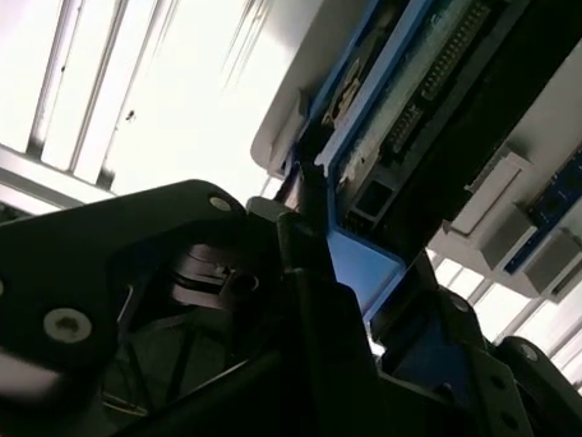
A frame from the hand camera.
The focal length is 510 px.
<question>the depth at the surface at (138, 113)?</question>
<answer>27.9 centimetres</answer>
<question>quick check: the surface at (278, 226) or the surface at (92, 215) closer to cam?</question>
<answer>The surface at (92, 215)</answer>
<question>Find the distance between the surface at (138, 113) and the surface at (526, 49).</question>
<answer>22.4 centimetres</answer>
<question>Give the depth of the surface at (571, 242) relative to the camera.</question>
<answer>28.3 centimetres</answer>
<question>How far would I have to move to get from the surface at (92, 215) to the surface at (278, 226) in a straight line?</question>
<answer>4.0 centimetres</answer>
